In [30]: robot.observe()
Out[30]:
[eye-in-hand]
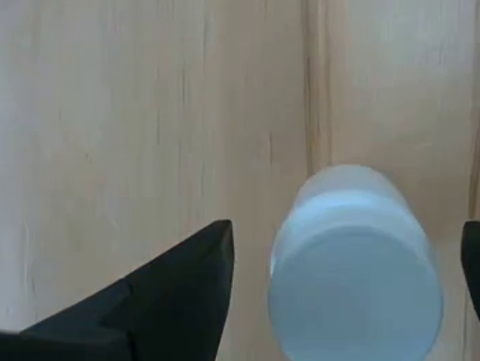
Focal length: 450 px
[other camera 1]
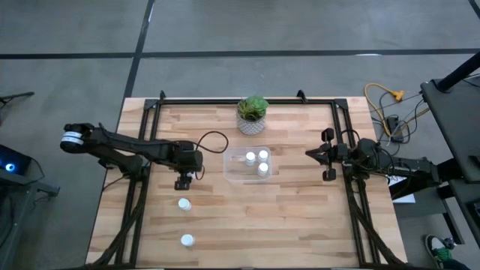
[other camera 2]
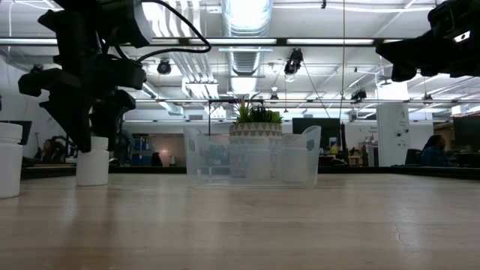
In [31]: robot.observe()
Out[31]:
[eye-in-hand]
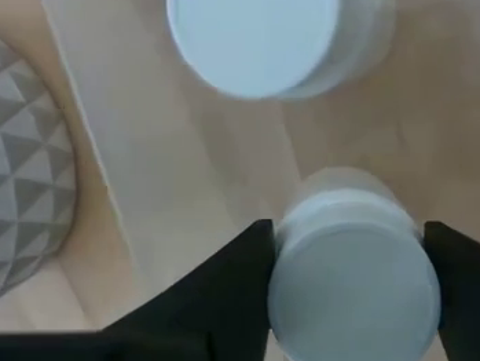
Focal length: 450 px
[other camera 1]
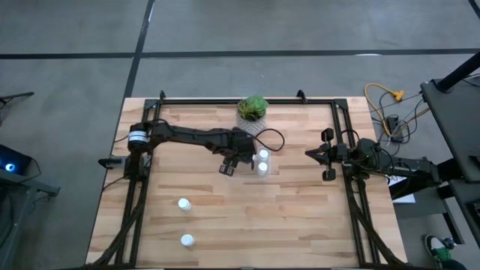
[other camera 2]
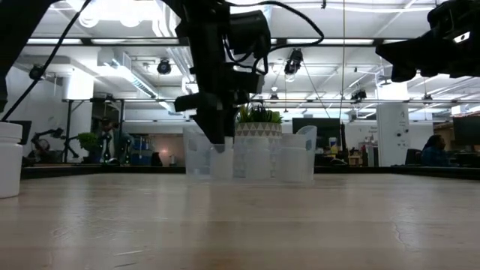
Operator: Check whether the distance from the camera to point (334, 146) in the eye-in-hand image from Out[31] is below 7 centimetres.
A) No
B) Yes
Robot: A) No
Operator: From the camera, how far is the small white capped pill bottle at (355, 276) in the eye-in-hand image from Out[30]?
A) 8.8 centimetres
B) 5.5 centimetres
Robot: A) 8.8 centimetres
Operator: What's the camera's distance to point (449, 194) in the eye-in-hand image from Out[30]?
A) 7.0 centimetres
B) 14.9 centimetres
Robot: B) 14.9 centimetres
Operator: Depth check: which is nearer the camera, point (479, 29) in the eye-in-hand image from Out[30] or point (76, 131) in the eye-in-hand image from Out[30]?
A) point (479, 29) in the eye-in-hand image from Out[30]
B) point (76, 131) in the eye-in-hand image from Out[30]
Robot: A) point (479, 29) in the eye-in-hand image from Out[30]
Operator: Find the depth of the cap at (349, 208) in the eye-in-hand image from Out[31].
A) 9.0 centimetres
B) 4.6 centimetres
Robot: A) 9.0 centimetres
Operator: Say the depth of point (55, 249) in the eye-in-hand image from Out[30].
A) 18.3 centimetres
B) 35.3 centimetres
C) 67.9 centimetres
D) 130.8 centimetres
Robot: A) 18.3 centimetres
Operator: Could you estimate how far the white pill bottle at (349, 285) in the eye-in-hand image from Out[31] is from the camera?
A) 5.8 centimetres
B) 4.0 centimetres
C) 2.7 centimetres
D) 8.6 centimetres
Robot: D) 8.6 centimetres
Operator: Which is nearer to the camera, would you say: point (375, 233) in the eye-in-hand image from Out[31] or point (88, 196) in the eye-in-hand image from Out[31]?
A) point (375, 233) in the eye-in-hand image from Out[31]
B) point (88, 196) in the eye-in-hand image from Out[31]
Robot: A) point (375, 233) in the eye-in-hand image from Out[31]
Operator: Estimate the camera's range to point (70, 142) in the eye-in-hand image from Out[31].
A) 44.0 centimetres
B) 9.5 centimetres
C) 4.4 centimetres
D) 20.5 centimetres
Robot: D) 20.5 centimetres
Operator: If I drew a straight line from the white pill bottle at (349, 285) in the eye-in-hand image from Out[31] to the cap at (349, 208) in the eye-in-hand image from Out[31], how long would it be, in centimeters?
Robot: 1.5 centimetres
